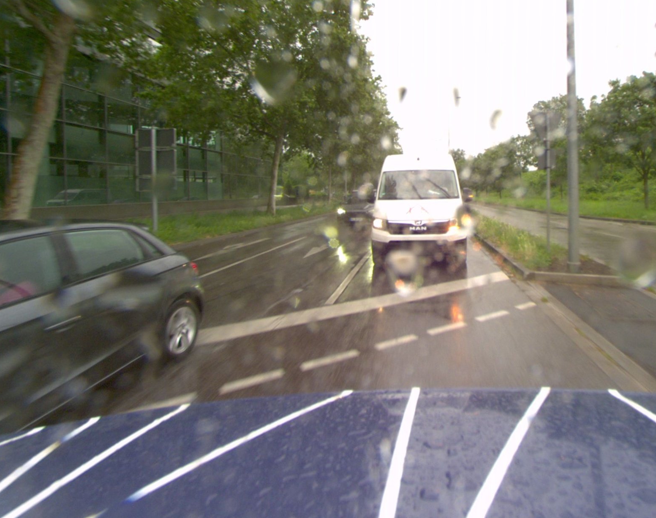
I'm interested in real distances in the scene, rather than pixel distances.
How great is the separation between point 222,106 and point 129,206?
1170 centimetres

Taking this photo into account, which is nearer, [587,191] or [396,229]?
[396,229]

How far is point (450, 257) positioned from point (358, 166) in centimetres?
4107

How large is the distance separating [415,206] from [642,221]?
1727 centimetres

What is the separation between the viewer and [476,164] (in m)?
63.6

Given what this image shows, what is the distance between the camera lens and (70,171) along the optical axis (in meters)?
23.6

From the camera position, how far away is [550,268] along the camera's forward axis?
6668mm

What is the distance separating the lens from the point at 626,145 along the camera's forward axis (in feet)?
63.9

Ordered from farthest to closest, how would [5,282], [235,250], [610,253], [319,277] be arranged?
1. [235,250]
2. [610,253]
3. [319,277]
4. [5,282]

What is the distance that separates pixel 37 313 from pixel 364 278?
5.34 m

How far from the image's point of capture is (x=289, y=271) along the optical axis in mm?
9018

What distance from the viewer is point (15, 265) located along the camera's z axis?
3.01 meters

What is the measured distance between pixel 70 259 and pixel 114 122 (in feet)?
106

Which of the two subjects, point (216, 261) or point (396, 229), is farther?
point (216, 261)

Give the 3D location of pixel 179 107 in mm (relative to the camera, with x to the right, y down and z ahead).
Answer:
(-6672, -7145, 19169)

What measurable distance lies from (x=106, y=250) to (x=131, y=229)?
48.0 feet

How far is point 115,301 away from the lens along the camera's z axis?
3.49 metres

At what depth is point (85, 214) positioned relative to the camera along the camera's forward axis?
24.6 meters

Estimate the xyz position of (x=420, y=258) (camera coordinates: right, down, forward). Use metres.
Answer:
(1.81, 0.01, 7.22)

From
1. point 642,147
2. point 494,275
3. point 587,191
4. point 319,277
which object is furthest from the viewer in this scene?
point 587,191

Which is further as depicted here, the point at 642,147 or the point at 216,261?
the point at 642,147

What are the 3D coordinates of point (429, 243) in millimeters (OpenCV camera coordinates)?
(2043, -271, 7431)

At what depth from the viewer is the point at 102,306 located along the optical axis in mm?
3375
